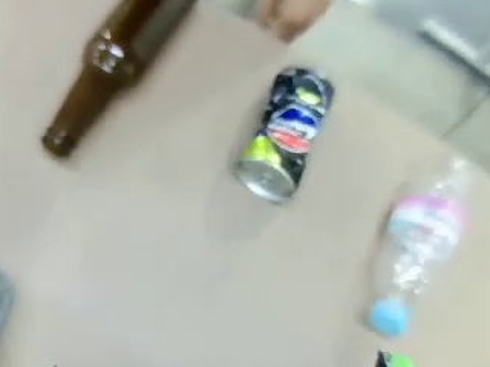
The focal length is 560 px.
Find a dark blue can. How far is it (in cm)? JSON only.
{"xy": [284, 133], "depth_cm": 42.2}
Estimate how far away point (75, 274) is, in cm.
40.3
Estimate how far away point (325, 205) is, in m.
0.461
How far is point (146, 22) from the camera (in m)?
0.413
